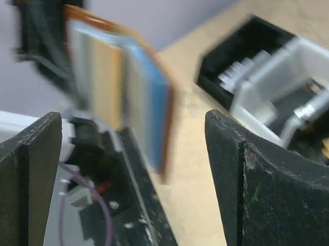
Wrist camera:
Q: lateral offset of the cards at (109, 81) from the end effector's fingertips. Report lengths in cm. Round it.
left: 2
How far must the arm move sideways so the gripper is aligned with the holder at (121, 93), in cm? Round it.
left: 1
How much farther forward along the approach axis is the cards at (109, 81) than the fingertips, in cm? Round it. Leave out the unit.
9
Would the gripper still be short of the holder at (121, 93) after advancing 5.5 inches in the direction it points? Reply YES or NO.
NO
